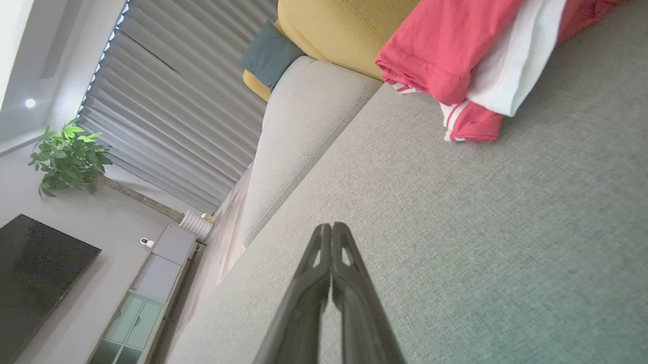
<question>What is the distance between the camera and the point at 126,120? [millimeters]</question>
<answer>3478 millimeters</answer>
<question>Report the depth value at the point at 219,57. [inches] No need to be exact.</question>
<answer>135 inches</answer>
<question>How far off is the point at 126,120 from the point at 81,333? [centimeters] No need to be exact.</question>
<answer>255 centimeters</answer>
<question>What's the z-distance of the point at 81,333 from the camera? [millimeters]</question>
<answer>1901 millimeters</answer>
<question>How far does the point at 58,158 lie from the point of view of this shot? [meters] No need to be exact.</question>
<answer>2.67 meters</answer>
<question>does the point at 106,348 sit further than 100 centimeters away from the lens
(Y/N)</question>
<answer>Y</answer>
